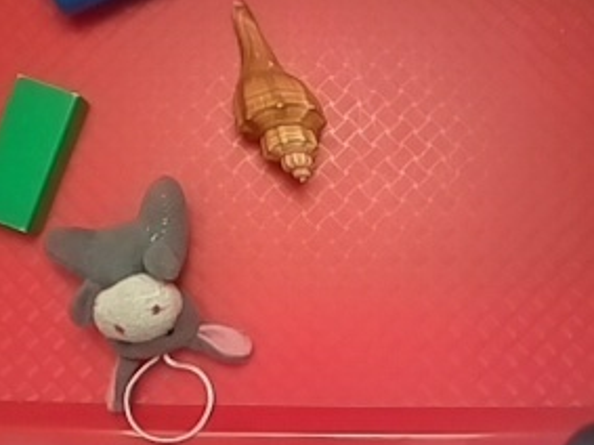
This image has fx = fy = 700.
Prompt: Estimate the distance from the camera to the surface at (x=150, y=307).
[1] 11.3 in
[2] 5.5 in
Response: 1

Prompt: Tell me the distance from the camera to the surface at (x=378, y=234).
[1] 12.7 in
[2] 6.0 in
Response: 1

Prompt: how far the surface at (x=378, y=234) from the surface at (x=173, y=422)
[1] 5.0 in
[2] 7.4 in
[3] 3.3 in
[4] 11.1 in
Response: 1

Prompt: Is the surface at (x=105, y=227) less than 5.7 in from the camera?
[1] No
[2] Yes
Response: 1

Prompt: Camera distance of the surface at (x=357, y=210)?
[1] 12.8 in
[2] 7.8 in
Response: 1

Prompt: Need depth of the surface at (x=326, y=355) from the camera.
[1] 5.8 in
[2] 12.5 in
[3] 2.7 in
[4] 1.2 in
Response: 2

Prompt: How far apart are the surface at (x=108, y=244) and the surface at (x=105, y=227) in real space, point to point (inches)?
Response: 0.4 in.

